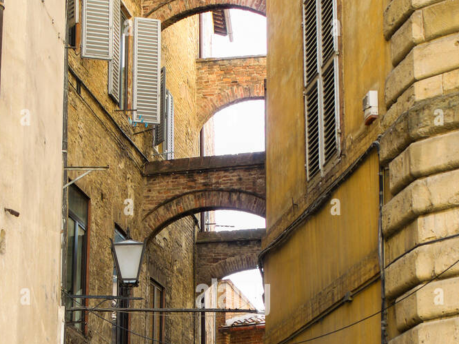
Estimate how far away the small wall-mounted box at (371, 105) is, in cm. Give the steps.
Endpoints: (370, 90), (371, 123)
Physical span ≈ 28.3 cm
Span in the image = √((371 - 370)² + (123 - 90)²) = 33 px
Focal length ≈ 1070 px
Distance from the camera = focal length · physical span / span in the image = 1070 · 28.3 / 33 = 917.6 cm
